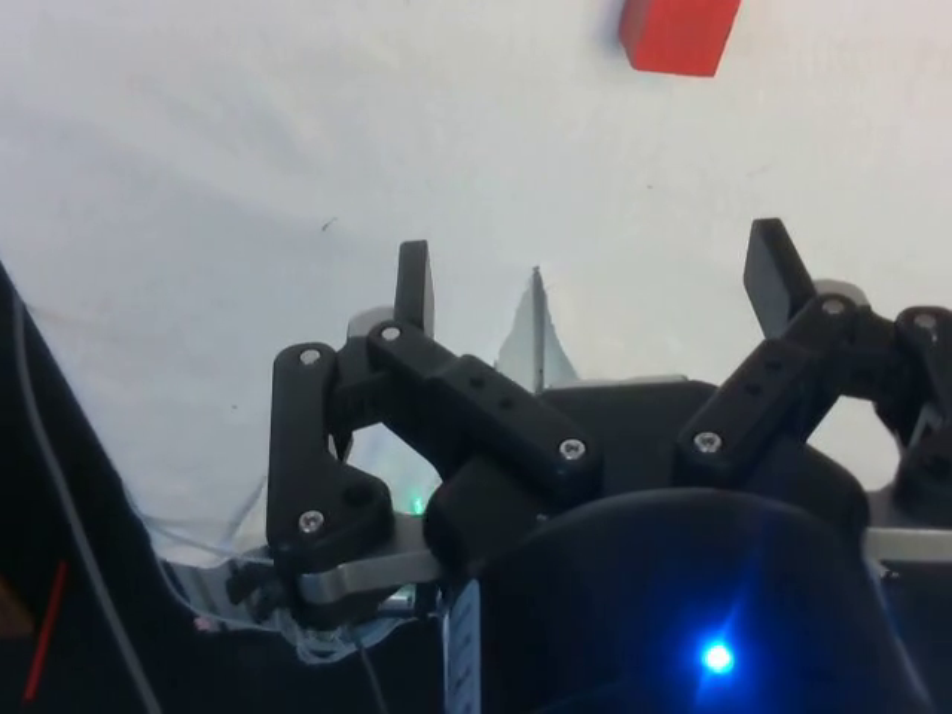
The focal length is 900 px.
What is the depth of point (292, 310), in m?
0.689
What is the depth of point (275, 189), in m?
0.610
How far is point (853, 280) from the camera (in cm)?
70.3
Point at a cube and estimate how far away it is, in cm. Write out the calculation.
Position in the image: (680, 33)
Endpoints: (616, 38), (728, 38)
Size in the image = 728 - 616 = 112 px
Real size ≈ 6.6 cm
Depth = focal length · real size / size in the image = 900 · 6.6 / 112 = 53.0 cm
